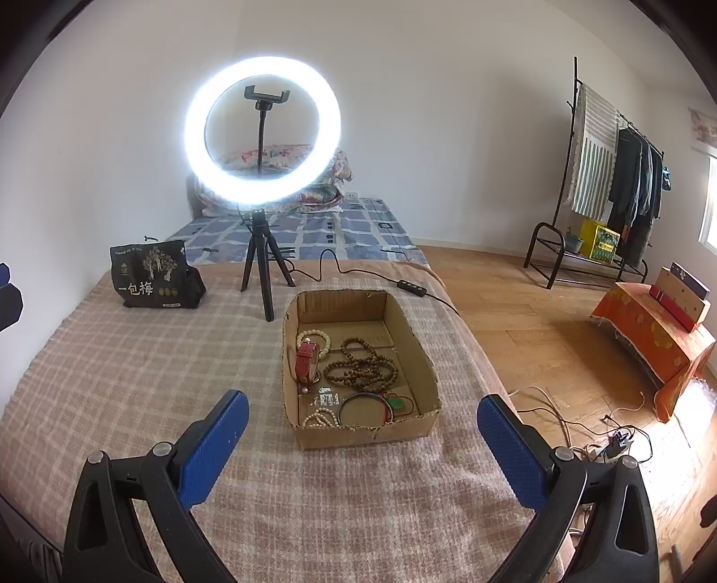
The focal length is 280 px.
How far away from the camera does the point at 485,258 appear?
181.5 cm

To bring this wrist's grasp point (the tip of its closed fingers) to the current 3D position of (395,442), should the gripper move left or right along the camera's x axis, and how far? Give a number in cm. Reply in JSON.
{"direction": "right", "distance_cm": 4.0}

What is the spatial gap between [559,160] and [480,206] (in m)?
0.85

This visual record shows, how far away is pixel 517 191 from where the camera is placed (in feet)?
5.44

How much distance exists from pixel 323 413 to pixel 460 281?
1315 millimetres

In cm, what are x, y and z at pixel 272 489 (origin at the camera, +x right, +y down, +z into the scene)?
(-9.4, 19.1, 24.1)

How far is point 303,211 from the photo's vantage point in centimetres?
122.2

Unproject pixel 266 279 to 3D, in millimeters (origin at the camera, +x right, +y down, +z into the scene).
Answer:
(-175, -61, 495)

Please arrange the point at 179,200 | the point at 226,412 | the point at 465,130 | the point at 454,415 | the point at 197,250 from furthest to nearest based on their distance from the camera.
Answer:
1. the point at 465,130
2. the point at 179,200
3. the point at 197,250
4. the point at 454,415
5. the point at 226,412

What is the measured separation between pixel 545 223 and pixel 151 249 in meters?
2.04

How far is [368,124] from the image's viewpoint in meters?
1.41

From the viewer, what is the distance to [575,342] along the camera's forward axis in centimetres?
104.0

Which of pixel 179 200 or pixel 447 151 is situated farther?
pixel 447 151

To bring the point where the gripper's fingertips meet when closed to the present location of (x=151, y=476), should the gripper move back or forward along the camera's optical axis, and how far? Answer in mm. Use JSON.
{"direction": "back", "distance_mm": 81}

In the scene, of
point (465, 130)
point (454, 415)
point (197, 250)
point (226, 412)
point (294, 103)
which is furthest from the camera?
point (465, 130)

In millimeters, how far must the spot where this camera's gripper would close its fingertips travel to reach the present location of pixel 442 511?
220

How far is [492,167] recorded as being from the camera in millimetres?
1571

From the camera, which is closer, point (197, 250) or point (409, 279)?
point (409, 279)

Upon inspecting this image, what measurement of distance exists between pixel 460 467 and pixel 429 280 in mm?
499

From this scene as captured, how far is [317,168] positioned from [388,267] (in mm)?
363

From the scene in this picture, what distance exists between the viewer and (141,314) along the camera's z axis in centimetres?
46.9

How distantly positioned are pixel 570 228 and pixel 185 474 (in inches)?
87.06

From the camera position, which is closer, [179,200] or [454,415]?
[454,415]

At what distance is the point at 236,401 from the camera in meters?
0.09

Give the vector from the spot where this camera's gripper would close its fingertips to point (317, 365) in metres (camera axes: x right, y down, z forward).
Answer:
(-0.064, 0.042, 0.265)

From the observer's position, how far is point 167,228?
3.059ft

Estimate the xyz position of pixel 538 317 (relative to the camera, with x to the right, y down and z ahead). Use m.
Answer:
(0.915, 0.028, 1.210)
